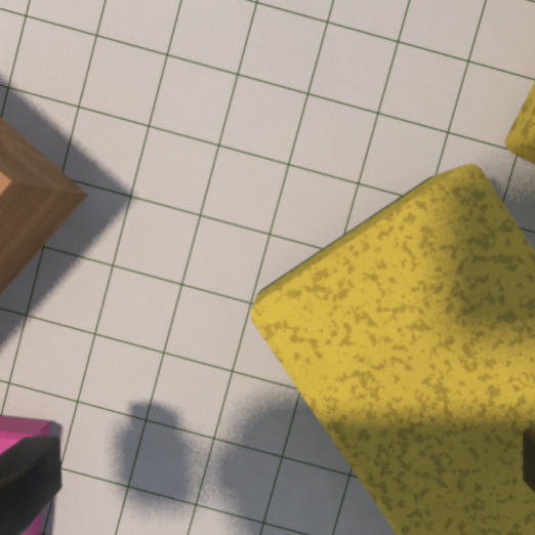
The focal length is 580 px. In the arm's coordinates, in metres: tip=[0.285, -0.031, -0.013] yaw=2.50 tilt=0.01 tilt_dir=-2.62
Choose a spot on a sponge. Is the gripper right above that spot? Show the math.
Sponge: pixel (445, 360)
Going straight down, the gripper lands at: (288, 401)
Error right in the image ≈ 0.039 m
Error up in the image ≈ 0.021 m
Image right, in the arm's axes = (cos(yaw), sin(yaw)) = (cos(2.50), sin(2.50)) = (-0.801, 0.598)
Image up, in the arm's axes = (-sin(yaw), cos(yaw)) = (-0.598, -0.801)
Move = error right · image right + error up · image up = 0.039 · (-0.801, 0.598) + 0.021 · (-0.598, -0.801) = (-0.044, 0.007) m
Goal = tip + move = (0.285, -0.031) + (-0.044, 0.007) = (0.241, -0.024) m
Distance to move = √((-0.044)² + 0.007²) = 0.045 m
Lined up (within 0.02 m)? 0.045 ≥ 0.02, so no
